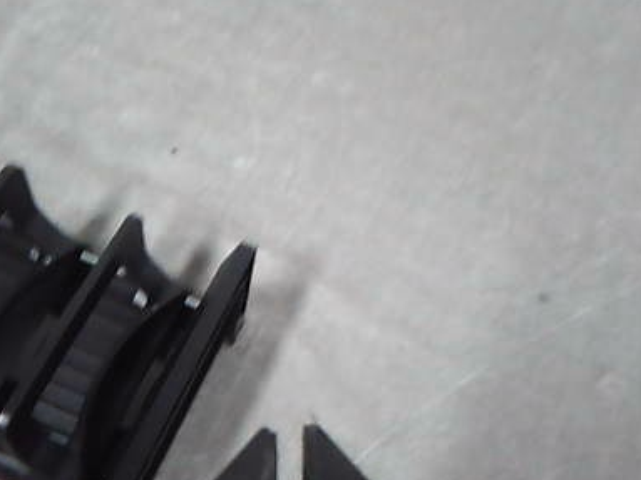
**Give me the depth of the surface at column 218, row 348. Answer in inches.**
14.4 inches

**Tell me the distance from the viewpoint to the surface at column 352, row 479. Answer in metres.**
0.100 metres

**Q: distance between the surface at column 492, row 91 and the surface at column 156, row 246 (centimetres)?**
24.6 centimetres

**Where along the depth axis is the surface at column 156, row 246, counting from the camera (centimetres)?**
39.8 centimetres

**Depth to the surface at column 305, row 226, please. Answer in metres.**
0.422 metres

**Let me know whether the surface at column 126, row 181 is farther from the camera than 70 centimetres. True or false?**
False

